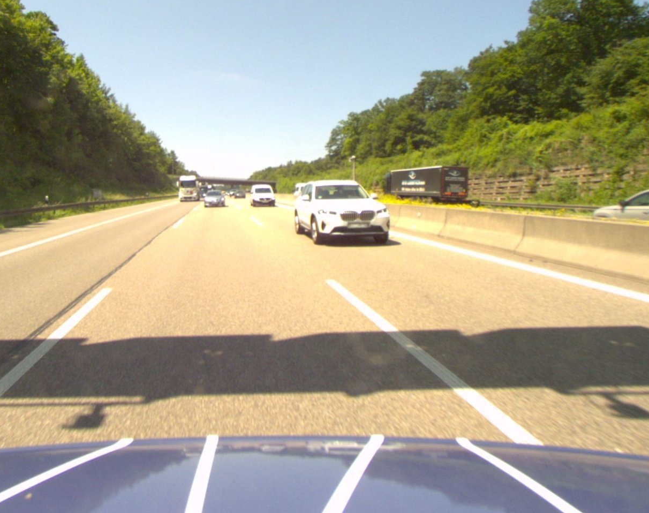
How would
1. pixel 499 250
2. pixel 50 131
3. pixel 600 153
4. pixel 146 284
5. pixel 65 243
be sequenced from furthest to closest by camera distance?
pixel 50 131 > pixel 600 153 > pixel 65 243 > pixel 499 250 > pixel 146 284

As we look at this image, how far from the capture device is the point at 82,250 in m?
12.3

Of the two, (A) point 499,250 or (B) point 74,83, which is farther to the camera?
(B) point 74,83

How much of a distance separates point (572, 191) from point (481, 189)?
661 cm

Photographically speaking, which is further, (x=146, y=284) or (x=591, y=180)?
(x=591, y=180)

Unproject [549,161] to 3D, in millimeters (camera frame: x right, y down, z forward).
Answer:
(19069, -8768, 48528)

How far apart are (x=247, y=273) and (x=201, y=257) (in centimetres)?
260

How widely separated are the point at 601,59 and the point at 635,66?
205 inches

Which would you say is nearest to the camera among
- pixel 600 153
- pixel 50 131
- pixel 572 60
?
pixel 600 153

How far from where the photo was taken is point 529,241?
11089 mm

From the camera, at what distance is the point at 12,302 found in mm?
6603

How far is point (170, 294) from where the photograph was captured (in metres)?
7.47

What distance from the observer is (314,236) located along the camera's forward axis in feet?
46.8

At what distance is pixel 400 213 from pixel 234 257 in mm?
8286

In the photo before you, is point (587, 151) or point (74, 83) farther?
point (74, 83)

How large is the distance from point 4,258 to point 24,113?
133ft

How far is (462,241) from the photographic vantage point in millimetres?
13405

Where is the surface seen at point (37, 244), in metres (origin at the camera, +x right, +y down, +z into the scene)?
(-8.97, -0.27, 13.70)

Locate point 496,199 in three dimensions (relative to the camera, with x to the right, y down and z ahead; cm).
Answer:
(1698, -634, 5635)

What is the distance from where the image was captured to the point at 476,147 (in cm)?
6292

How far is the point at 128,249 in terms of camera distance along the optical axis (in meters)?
12.8

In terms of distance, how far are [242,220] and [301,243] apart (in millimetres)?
9510

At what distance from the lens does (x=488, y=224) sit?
41.2 feet
